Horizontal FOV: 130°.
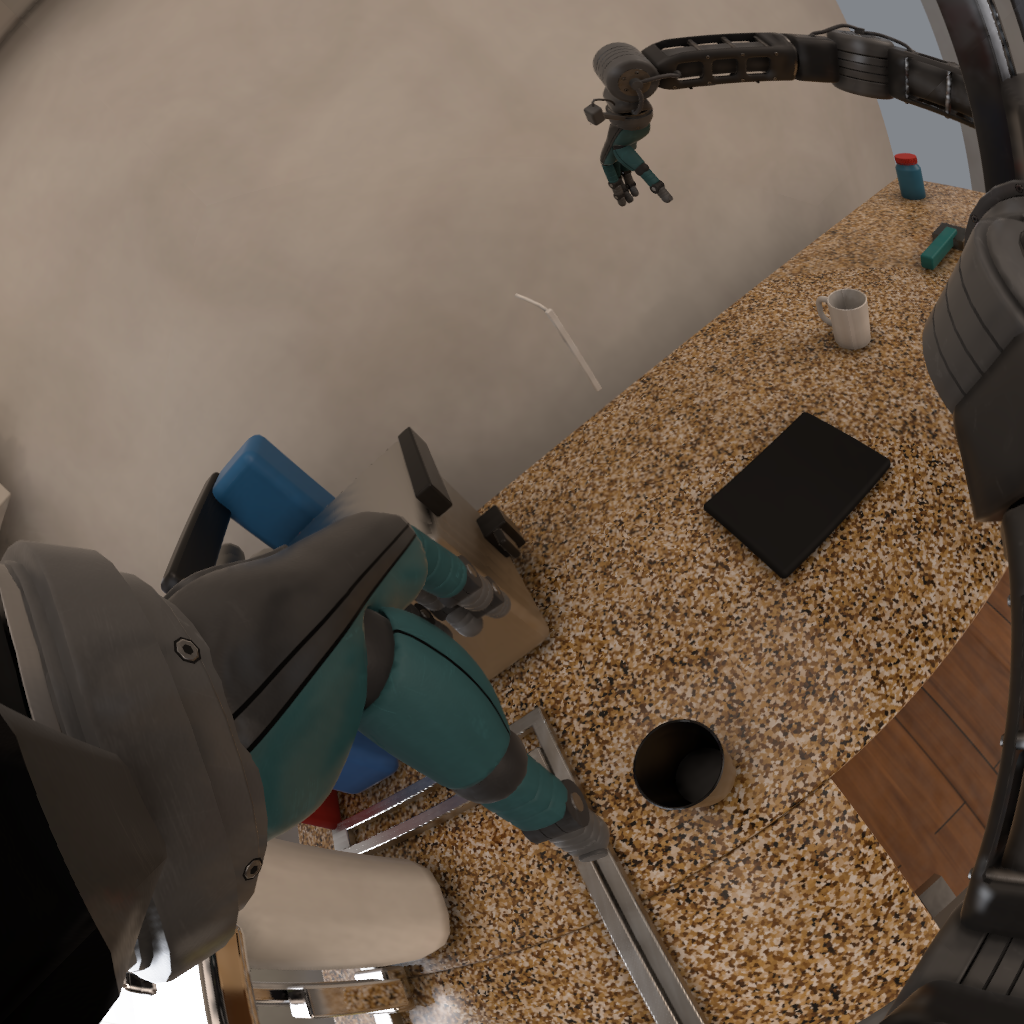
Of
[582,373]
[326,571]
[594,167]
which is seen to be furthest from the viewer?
[582,373]

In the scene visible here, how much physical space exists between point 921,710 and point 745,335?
3.736 ft

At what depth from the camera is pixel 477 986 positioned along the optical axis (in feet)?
1.038

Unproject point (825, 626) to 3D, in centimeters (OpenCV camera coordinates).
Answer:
(33.2, 12.1, 39.0)

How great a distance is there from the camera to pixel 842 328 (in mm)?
538

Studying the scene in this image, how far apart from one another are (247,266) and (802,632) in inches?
41.82

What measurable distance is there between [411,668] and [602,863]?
44.1cm

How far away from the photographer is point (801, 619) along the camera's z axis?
412mm

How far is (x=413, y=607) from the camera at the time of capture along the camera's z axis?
0.664ft

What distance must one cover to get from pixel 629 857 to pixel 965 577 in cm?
46.4

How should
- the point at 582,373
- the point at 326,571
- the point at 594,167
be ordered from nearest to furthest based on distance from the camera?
the point at 326,571, the point at 594,167, the point at 582,373

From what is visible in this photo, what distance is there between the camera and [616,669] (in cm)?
51.2

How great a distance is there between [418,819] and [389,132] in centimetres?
115.3

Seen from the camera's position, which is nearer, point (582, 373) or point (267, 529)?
point (267, 529)

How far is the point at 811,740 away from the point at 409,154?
109.5 cm

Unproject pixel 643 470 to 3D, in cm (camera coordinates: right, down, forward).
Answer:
(20.4, -6.4, 68.1)

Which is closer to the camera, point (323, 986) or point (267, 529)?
point (323, 986)

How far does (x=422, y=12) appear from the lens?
0.487 metres

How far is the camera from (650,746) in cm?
33.8

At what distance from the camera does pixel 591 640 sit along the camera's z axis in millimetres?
557

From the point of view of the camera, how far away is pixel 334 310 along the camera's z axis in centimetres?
80.0

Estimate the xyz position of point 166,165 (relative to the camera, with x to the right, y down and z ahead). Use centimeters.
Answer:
(-66.3, -66.5, 50.1)

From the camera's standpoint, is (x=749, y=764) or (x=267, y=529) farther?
(x=267, y=529)
